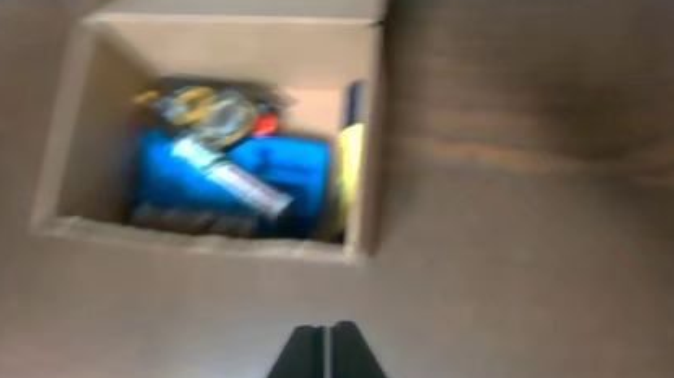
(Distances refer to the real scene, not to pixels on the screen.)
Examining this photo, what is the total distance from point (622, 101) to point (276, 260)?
27.4 centimetres

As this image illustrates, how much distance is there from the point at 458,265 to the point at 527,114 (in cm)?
12.1

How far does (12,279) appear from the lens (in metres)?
0.412

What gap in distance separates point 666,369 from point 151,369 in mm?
345

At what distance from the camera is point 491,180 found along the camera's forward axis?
379mm

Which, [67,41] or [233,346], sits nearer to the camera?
[233,346]

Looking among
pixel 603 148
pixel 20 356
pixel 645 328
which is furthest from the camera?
pixel 20 356

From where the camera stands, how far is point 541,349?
35.2 cm

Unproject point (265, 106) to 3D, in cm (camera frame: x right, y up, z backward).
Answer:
(-5.5, 6.3, -40.0)

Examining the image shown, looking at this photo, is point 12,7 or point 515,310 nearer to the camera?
point 515,310

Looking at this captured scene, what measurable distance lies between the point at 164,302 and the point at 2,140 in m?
0.208

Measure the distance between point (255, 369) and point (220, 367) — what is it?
0.086 ft

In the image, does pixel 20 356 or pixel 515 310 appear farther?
pixel 20 356

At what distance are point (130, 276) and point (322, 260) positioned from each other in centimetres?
14.8

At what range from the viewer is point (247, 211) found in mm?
372

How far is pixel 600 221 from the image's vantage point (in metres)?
0.363

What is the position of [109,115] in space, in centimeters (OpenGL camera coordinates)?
(-15.8, 5.1, -36.1)

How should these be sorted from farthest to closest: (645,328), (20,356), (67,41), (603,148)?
(67,41) > (20,356) > (603,148) > (645,328)

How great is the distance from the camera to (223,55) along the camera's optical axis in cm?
37.1

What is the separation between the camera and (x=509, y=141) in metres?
0.383

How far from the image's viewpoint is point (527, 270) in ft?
1.191

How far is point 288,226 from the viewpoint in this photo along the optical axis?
372 mm

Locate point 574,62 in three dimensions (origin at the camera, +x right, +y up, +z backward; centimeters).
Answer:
(17.5, 9.4, -38.9)
